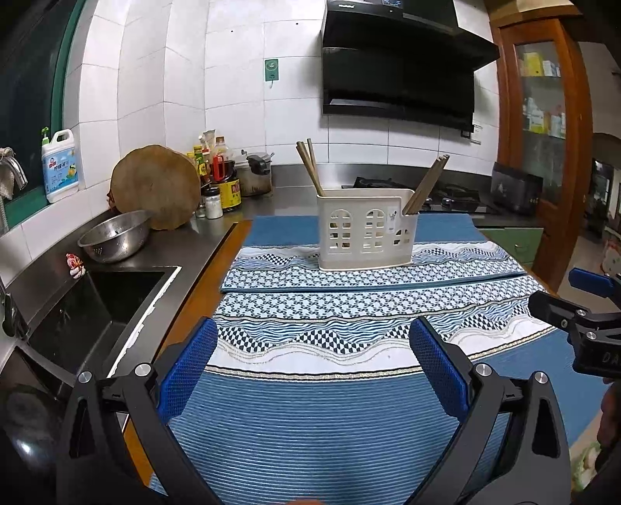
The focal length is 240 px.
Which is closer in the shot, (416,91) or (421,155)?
(416,91)

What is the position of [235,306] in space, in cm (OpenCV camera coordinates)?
(-12.6, 9.0, 36.8)

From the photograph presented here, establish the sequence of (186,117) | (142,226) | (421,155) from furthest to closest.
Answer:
(421,155), (186,117), (142,226)

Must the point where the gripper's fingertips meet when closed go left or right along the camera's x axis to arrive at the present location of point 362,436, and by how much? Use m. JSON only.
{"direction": "right", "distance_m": 0.049}

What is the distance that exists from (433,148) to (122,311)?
1.536 m

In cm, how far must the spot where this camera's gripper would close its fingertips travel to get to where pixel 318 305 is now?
24.3

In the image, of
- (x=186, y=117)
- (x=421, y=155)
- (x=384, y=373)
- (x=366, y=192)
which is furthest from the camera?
(x=421, y=155)

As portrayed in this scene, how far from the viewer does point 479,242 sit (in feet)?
1.786

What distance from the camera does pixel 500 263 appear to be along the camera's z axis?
0.439 metres

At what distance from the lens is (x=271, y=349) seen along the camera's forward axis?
11.43 inches

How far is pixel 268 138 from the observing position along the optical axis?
3.708 feet

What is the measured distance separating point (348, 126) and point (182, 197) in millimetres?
885

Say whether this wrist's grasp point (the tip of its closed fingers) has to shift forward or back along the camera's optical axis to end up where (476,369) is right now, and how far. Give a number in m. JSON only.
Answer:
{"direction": "back", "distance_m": 0.069}

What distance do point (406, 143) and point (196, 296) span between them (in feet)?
4.127

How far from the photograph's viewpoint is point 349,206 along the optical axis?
39.6cm

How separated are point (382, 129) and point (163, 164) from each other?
1.060 metres

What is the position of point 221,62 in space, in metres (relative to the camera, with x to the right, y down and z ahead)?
(-0.489, -0.998, 0.906)

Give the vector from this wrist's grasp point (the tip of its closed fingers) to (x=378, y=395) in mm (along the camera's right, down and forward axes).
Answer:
(72, 126, 94)

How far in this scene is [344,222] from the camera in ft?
1.343

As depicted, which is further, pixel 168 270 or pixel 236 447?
pixel 168 270

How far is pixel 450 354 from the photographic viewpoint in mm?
75

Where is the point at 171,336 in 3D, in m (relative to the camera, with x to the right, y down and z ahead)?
(-0.219, 0.132, 0.306)

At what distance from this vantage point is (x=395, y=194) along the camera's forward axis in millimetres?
449

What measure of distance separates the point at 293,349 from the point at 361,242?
0.742 ft

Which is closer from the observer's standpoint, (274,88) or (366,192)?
(366,192)

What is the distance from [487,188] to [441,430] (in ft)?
5.269

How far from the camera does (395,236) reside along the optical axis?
1.413ft
